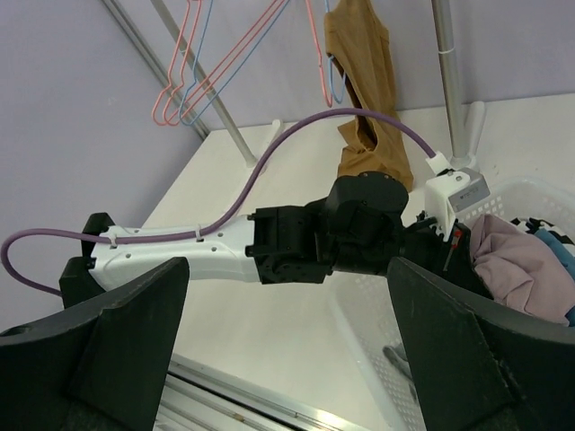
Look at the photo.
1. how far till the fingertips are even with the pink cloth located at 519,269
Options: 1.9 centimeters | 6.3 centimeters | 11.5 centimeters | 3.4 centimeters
11.5 centimeters
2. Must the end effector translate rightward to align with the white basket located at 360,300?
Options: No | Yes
Yes
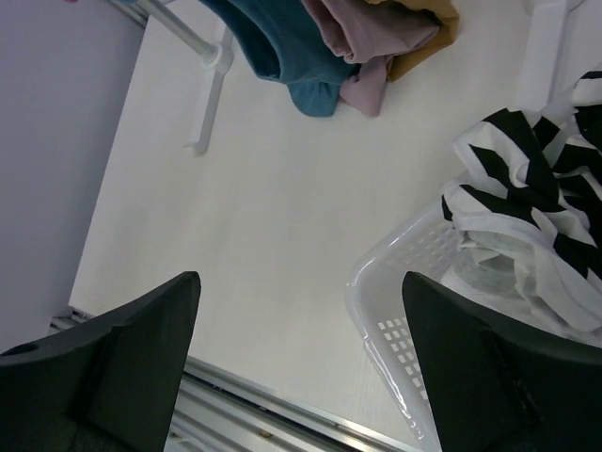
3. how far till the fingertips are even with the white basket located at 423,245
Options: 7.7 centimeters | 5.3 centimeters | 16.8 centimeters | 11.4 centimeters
11.4 centimeters
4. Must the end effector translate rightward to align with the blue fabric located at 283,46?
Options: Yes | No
No
